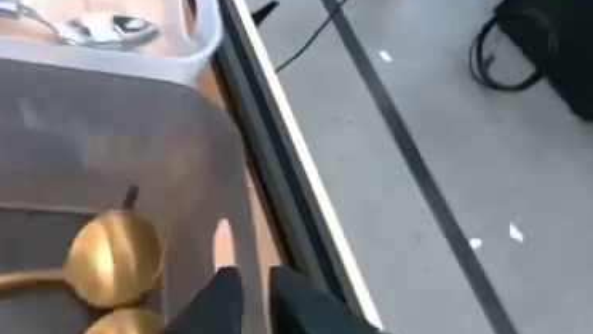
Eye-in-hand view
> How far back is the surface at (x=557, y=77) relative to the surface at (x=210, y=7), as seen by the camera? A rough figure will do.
1.9 meters
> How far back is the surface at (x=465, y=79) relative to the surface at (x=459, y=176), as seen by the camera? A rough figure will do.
0.3 meters
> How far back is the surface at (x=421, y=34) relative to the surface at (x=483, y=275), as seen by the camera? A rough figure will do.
0.6 meters
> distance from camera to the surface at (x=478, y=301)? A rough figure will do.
1.4 meters
